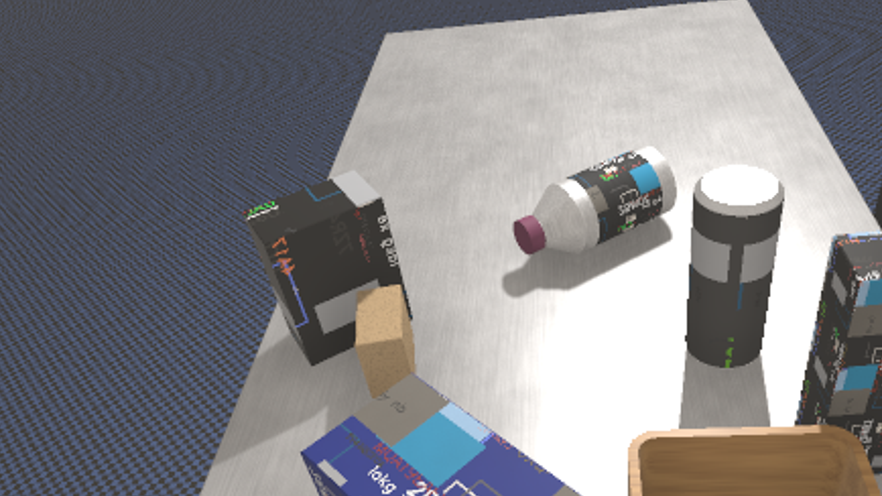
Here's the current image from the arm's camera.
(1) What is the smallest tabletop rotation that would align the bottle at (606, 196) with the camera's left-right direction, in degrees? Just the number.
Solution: 27
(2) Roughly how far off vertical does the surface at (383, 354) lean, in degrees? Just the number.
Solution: 0
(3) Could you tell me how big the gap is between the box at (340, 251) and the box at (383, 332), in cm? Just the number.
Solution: 0.5
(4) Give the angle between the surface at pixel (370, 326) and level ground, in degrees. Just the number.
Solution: 0
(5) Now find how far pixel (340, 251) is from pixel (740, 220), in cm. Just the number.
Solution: 27.1
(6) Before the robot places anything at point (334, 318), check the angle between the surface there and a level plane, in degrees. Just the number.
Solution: 90
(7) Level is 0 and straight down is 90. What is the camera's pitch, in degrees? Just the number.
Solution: 34
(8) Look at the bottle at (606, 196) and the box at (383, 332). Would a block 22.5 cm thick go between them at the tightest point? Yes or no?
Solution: no
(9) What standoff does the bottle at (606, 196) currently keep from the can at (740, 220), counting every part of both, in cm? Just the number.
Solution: 11.2
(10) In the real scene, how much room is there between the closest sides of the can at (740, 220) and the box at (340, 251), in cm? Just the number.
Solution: 21.2
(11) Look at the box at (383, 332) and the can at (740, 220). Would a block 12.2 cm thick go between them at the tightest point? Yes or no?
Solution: yes
